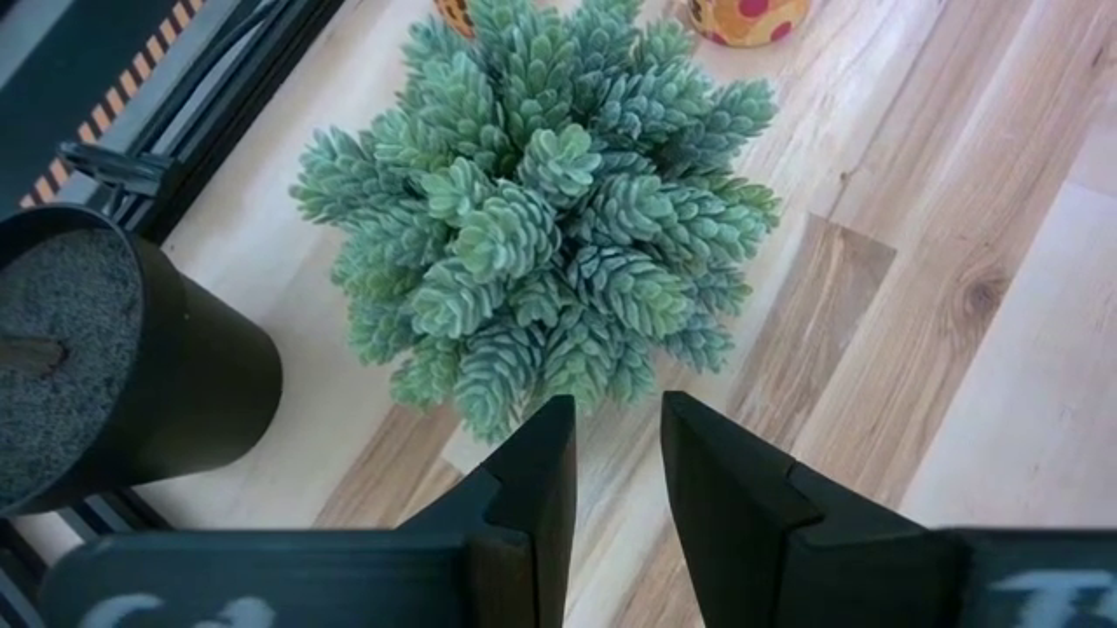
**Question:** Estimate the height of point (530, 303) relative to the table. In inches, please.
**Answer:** 4.4

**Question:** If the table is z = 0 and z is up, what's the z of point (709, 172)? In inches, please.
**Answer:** 3.8

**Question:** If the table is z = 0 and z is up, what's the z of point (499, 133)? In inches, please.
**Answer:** 5.1

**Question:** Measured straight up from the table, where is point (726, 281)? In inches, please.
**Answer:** 2.8

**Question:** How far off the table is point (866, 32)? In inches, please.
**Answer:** 0.0

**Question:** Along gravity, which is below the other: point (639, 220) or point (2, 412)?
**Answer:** point (2, 412)

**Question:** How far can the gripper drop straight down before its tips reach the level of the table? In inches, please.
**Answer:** 5.7

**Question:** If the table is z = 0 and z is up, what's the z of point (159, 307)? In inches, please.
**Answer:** 3.5

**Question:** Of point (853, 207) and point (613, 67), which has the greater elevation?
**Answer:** point (613, 67)

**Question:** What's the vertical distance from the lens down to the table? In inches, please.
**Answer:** 10.0

